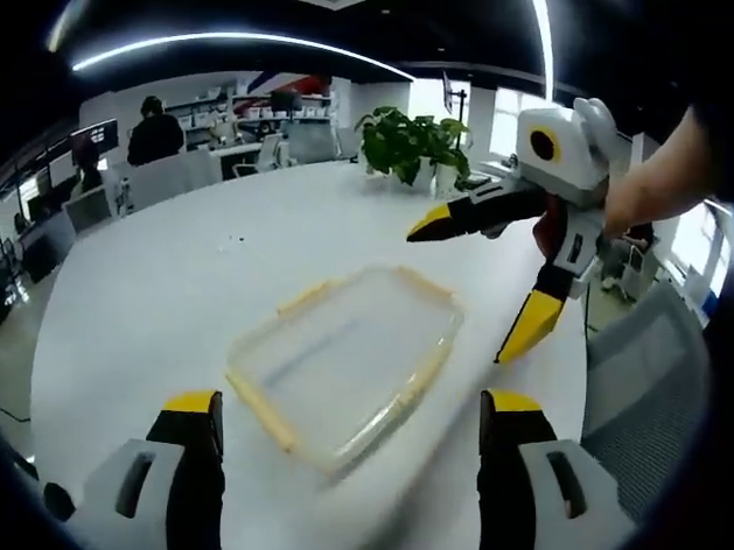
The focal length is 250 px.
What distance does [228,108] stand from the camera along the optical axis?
3.187m

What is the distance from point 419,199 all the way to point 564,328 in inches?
21.00

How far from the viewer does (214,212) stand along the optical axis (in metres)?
0.542

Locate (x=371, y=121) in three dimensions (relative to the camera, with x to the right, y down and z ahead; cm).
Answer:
(1.6, -50.1, 69.6)

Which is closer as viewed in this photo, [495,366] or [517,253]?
[495,366]

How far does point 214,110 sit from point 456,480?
5.055 m

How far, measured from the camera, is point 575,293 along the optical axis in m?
0.114

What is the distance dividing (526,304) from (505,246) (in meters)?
0.432

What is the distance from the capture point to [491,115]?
3.799 metres

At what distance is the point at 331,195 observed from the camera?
0.667 m

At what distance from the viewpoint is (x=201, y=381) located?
18.0cm

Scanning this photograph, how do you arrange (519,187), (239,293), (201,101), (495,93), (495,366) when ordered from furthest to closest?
(495,93) > (201,101) > (239,293) > (495,366) > (519,187)

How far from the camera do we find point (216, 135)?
9.581ft

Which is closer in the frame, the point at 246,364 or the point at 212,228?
the point at 246,364

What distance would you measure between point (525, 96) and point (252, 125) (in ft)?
17.328

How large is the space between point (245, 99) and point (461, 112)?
391.3 centimetres

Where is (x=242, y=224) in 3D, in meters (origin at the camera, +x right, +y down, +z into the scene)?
(-0.269, -0.110, 0.478)

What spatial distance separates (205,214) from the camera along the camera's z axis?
527mm

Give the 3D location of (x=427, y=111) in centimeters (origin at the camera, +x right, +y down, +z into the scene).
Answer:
(130.0, -350.3, 432.6)

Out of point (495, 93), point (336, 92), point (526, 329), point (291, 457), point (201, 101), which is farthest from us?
point (336, 92)

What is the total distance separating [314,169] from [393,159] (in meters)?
0.447

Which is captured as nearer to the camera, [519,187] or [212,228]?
[519,187]

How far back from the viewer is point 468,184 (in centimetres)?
82.6
